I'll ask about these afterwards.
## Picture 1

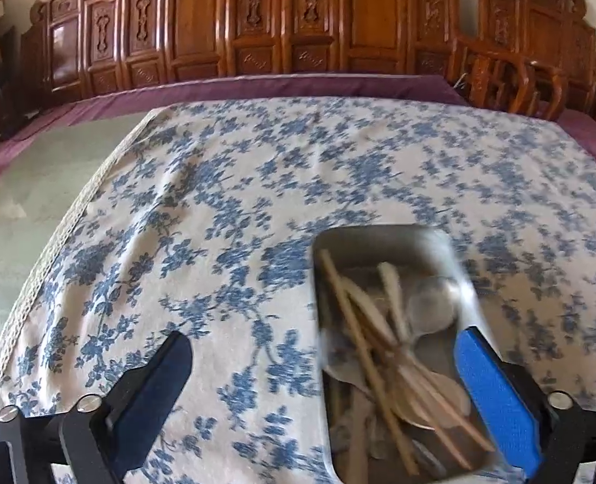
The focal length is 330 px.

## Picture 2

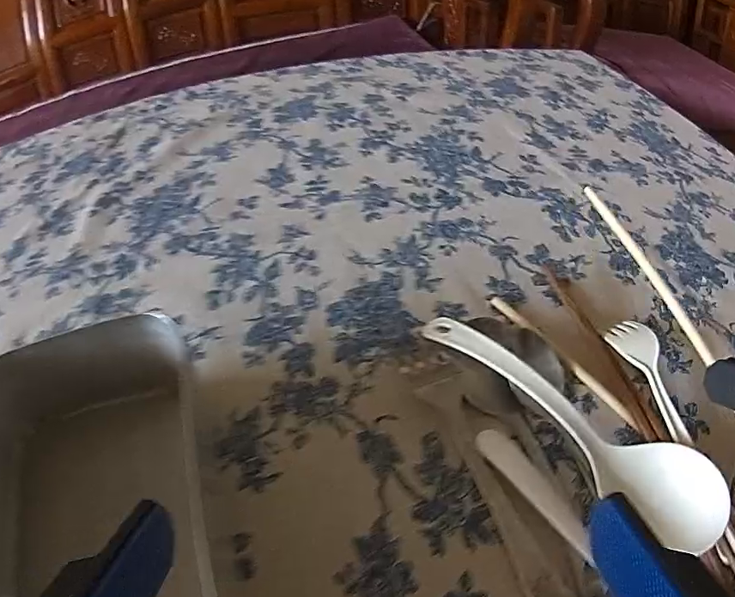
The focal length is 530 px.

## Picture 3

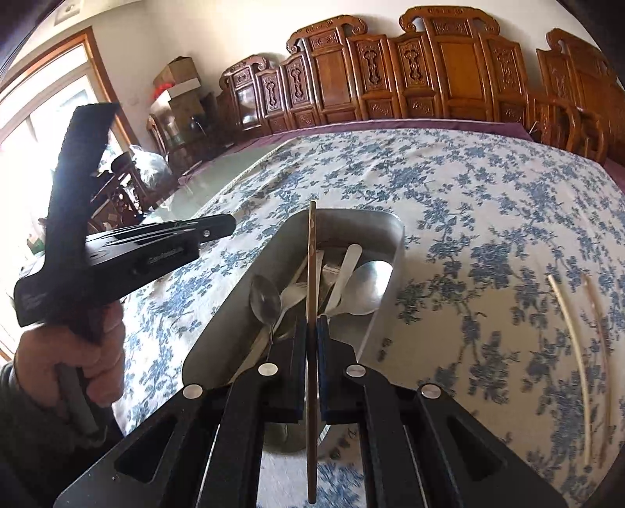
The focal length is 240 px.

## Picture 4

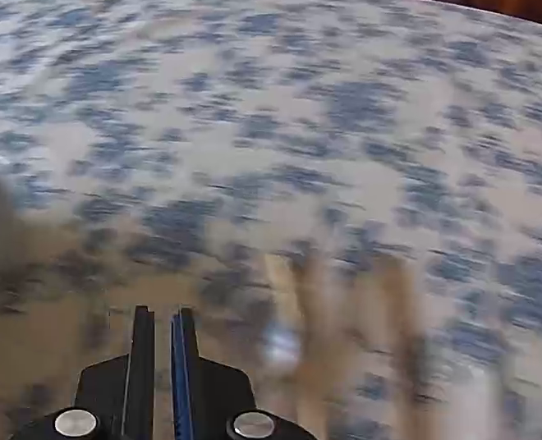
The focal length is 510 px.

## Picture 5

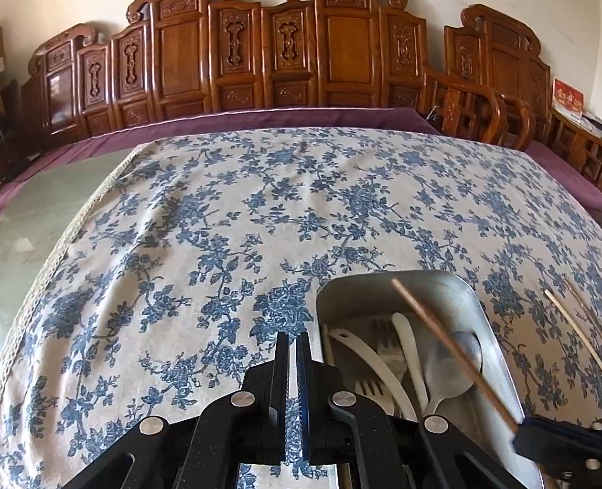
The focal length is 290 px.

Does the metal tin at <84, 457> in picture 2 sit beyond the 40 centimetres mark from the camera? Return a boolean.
False
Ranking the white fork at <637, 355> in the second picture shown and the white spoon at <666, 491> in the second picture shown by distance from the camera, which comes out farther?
The white fork
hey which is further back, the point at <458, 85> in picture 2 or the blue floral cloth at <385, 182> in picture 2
The point at <458, 85> in picture 2
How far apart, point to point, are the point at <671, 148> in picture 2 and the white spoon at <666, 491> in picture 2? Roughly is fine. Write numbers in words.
Thirty-nine centimetres
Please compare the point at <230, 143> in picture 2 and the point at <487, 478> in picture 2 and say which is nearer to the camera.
The point at <487, 478> in picture 2
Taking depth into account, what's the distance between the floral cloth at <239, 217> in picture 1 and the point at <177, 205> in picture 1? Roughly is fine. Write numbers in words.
Nine centimetres
